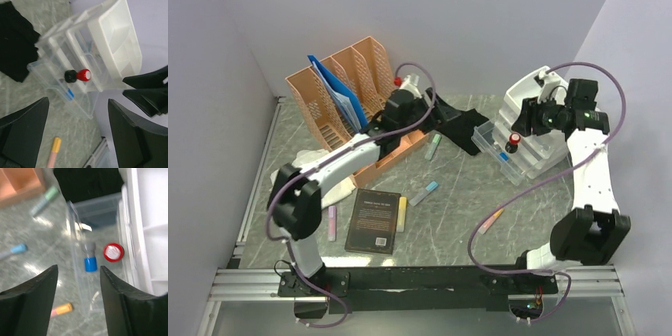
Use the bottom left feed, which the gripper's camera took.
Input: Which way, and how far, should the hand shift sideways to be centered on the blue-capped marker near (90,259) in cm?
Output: Right by 2.0 centimeters
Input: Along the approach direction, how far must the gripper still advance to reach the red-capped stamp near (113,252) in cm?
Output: About 7.3 centimeters
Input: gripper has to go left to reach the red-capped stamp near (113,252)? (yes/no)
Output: No
